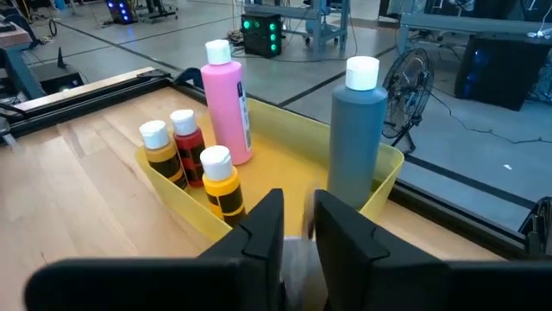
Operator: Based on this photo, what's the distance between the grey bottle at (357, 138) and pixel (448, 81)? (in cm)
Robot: 292.8 centimeters
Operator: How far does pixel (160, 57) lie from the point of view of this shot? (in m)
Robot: 3.701 meters
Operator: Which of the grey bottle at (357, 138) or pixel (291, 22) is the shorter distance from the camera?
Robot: the grey bottle at (357, 138)
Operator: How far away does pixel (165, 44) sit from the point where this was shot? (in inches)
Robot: 165.9 inches
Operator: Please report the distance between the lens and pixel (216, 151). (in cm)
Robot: 25.5 centimeters
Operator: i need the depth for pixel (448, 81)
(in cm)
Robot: 263.8 centimeters
